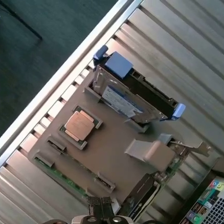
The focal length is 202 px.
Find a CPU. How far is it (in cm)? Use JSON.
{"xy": [79, 125], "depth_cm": 35.8}
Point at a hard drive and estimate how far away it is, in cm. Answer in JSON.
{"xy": [124, 100], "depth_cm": 27.2}
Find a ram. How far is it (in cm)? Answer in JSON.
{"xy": [61, 178], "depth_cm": 34.4}
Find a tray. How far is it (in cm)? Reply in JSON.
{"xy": [106, 158], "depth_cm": 37.1}
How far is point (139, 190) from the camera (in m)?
0.324
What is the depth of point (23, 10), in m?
1.271
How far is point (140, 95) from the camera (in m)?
0.228
